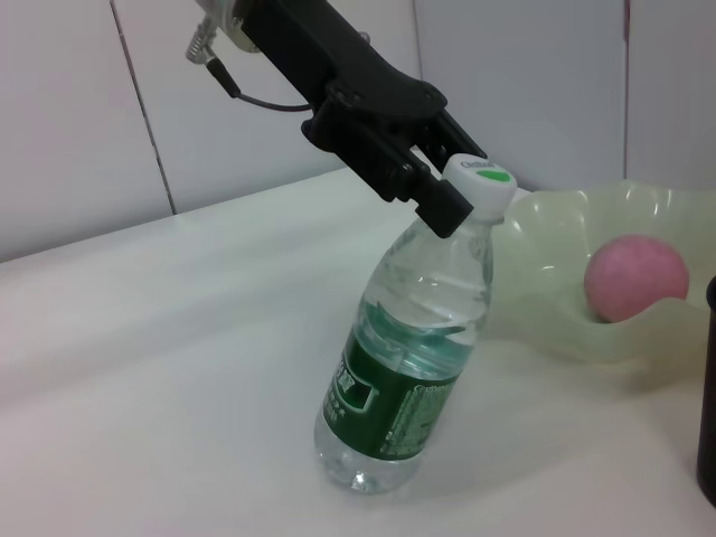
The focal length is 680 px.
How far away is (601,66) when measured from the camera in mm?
588

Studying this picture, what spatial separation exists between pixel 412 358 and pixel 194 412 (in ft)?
0.688

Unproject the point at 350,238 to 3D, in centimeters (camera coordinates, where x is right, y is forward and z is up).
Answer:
(-1.5, 69.7, 3.2)

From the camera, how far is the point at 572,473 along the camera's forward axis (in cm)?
36.2

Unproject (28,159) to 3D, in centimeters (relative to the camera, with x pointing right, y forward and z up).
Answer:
(-37.8, 76.7, 12.4)

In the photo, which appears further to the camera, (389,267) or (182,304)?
(182,304)

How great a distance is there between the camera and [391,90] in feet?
1.049

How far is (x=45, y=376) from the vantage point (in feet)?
1.755

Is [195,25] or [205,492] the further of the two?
[195,25]

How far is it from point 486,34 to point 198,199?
40.4cm

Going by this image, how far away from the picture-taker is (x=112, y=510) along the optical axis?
1.277 feet

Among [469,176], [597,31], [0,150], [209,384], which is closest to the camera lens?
[469,176]

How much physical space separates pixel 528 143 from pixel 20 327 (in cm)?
53.1

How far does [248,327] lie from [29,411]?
0.554ft

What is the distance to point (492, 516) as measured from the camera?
34.4cm

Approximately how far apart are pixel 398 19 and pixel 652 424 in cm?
65.5

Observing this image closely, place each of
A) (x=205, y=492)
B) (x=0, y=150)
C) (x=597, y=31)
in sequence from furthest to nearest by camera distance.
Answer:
(x=0, y=150) → (x=597, y=31) → (x=205, y=492)

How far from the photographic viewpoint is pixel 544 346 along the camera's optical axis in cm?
46.1

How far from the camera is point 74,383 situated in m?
0.518

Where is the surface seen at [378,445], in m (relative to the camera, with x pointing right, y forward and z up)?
(0.007, 0.340, -0.088)

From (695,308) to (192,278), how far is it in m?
0.453

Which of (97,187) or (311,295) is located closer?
(311,295)

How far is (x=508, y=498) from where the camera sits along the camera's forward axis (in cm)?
35.3
